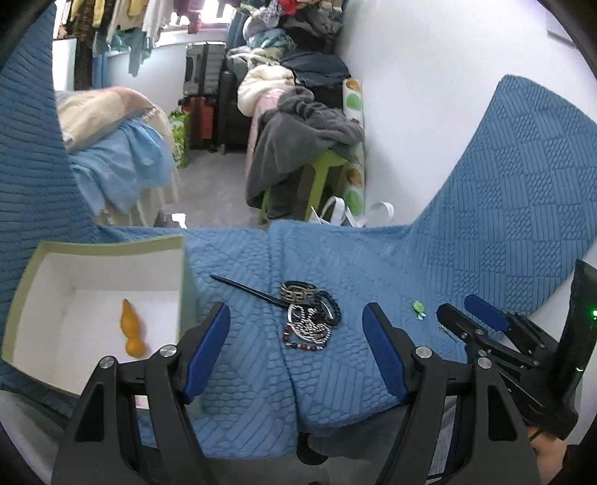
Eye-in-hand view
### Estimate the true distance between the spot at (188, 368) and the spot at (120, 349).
Approximately 0.252 m.

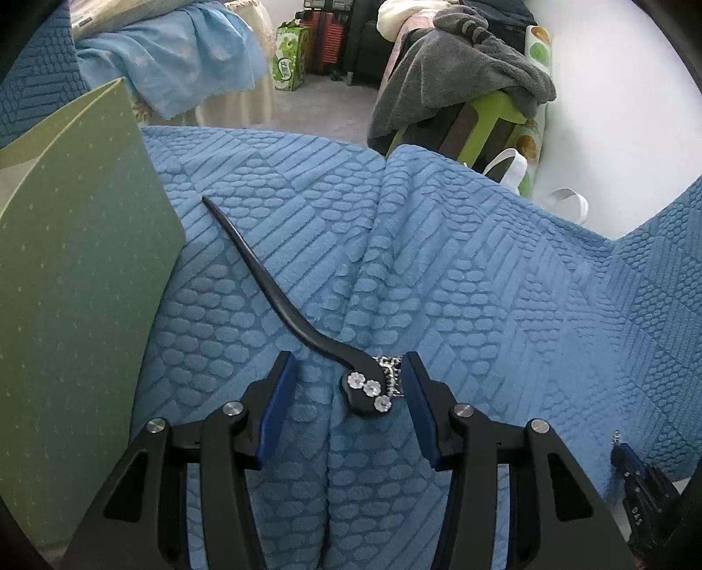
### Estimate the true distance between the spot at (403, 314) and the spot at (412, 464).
Approximately 0.080 m.

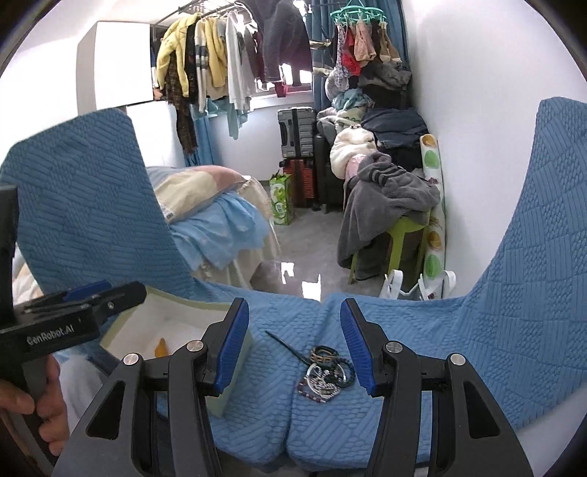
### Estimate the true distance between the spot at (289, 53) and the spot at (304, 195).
Approximately 1.135 m.

